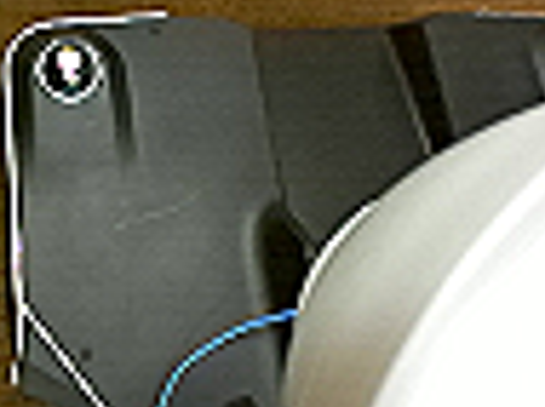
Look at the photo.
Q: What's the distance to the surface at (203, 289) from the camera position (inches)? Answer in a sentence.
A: The z-distance from the camera to the surface at (203, 289) is 16.6 inches.
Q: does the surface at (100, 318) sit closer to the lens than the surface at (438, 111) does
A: yes
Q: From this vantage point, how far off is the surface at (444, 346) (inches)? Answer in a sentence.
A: Judging by eye, the surface at (444, 346) is 5.8 inches from the camera.
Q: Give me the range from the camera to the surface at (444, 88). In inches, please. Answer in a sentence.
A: Relative to the camera, the surface at (444, 88) sits at a depth of 22.5 inches.
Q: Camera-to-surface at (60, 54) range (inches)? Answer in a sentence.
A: Measured from the camera, the surface at (60, 54) is 16.8 inches away.
